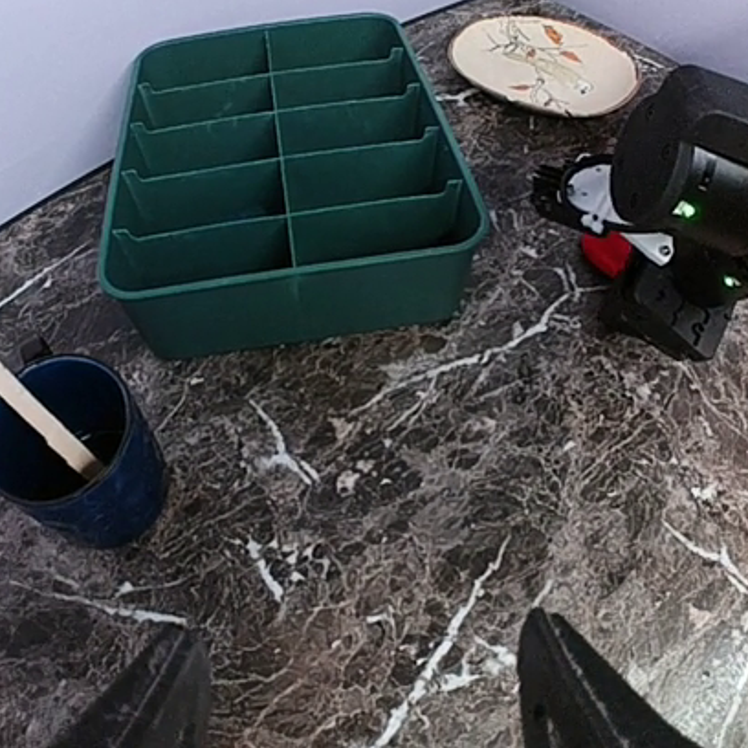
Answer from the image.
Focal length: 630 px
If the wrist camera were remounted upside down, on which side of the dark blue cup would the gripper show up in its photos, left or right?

left

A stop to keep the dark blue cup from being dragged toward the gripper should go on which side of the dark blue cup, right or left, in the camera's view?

right

